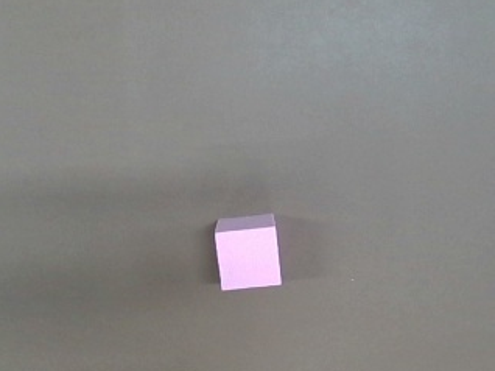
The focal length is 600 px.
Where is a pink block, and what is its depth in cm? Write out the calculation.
Pixel: (248, 237)
Edge pixels: (218, 255), (277, 249)
Span in pixels = √((277 − 218)² + (255 − 249)²) = 59 px
True span ≈ 5.8 cm
Depth = focal length × true span ÷ span in pixels = 600 × 5.8 ÷ 59 = 59.0 cm
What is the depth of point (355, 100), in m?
0.620
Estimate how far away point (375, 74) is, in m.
0.614
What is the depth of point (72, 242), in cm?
65.7
